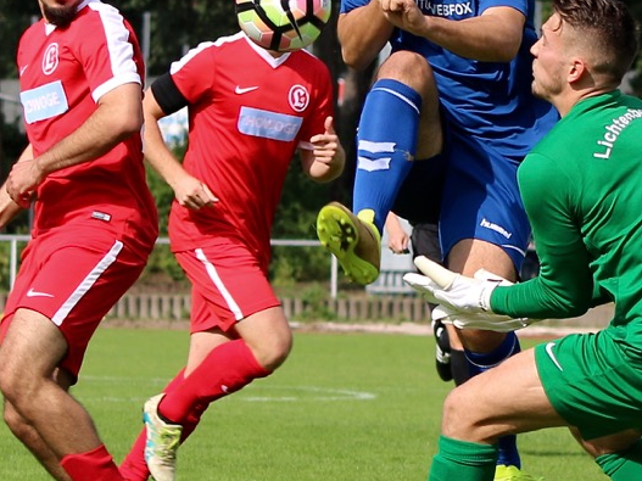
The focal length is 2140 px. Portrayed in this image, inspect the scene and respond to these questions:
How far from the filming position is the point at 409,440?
44.6ft

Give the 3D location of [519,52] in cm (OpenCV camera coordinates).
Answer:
(73, -69, 788)

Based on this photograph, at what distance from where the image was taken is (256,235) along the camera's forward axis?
9563mm

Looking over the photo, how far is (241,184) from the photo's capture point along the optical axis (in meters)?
9.61

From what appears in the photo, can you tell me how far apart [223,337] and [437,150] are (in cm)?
222

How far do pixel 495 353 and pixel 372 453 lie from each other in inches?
182

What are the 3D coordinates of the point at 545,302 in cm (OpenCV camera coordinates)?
(64, 18, 608)

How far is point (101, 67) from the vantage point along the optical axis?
7.34 m

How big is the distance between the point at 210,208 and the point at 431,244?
55.8 inches

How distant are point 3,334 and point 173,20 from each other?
6025 cm

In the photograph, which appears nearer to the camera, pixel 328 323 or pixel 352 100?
pixel 328 323

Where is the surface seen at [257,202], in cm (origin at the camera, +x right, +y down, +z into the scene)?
(-28, -17, 962)

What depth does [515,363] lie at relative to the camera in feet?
20.7

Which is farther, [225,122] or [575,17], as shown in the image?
[225,122]

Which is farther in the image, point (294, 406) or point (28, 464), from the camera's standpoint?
point (294, 406)

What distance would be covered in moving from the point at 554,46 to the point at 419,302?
81.3 ft

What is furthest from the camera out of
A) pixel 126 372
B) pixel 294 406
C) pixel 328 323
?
pixel 328 323

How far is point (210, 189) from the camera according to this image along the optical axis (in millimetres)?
9517

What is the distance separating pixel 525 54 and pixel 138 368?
12.9 meters

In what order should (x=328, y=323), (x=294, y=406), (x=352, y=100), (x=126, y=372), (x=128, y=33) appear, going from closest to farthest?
(x=128, y=33)
(x=294, y=406)
(x=126, y=372)
(x=328, y=323)
(x=352, y=100)

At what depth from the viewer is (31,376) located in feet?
23.5

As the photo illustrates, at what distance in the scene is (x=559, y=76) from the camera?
6.25 m

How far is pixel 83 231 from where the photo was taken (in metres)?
7.39
